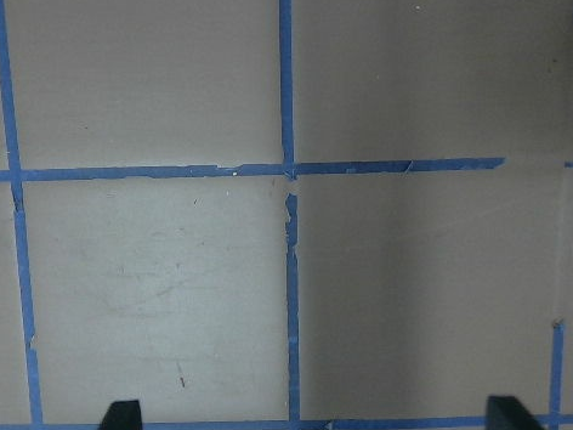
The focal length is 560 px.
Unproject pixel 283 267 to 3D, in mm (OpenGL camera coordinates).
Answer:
(-3, -48, -509)

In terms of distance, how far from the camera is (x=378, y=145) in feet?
1.614

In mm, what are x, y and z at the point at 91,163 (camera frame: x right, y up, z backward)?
(-171, 45, -489)

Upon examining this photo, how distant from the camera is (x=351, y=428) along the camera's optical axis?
1.762 ft

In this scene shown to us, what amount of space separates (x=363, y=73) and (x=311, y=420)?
1.058 ft

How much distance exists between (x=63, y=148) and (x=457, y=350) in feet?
1.307

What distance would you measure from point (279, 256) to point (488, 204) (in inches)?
7.47

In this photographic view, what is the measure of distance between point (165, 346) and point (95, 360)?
6.8 centimetres

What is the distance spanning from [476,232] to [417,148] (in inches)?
3.65

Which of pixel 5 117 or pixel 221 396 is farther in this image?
pixel 221 396

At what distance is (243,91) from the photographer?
18.97 inches

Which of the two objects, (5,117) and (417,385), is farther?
(417,385)

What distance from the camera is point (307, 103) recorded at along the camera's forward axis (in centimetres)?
48.5

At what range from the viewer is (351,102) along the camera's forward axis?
0.486 meters

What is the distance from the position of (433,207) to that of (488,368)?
6.36 inches

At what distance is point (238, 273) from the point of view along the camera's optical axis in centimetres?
50.9

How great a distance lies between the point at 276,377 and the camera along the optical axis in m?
0.527

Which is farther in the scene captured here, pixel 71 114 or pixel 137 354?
pixel 137 354

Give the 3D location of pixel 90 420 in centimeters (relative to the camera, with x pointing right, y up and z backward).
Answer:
(-18.7, -19.6, -53.1)

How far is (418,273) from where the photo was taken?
512 mm

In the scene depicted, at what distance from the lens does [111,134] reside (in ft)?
1.593
